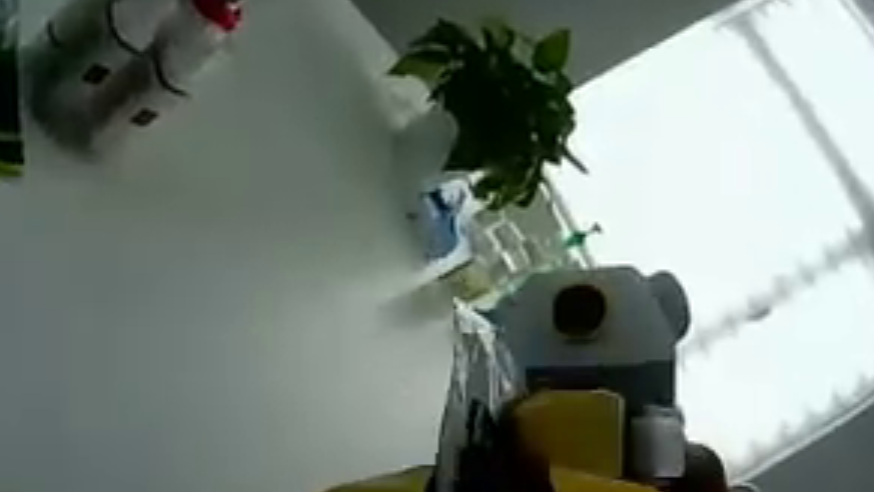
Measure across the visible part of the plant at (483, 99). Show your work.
Actual span ≈ 33.8 cm
Endpoints: (479, 35), (490, 202)
Span in the image = √((490 - 479)² + (202 - 35)²) = 167 px
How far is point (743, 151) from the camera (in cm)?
244.4
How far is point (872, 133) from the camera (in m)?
2.306
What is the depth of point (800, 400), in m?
2.137
